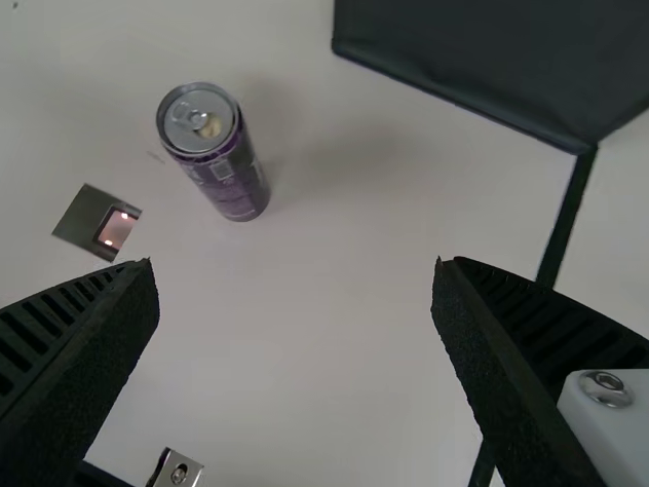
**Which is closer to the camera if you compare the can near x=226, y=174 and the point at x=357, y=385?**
can near x=226, y=174

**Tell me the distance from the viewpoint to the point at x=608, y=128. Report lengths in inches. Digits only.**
14.8

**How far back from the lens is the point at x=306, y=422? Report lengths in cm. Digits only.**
35.9

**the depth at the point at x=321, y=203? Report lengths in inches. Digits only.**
15.9

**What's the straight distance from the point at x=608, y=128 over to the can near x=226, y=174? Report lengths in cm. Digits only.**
35.3

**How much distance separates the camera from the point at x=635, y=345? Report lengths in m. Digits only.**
0.076

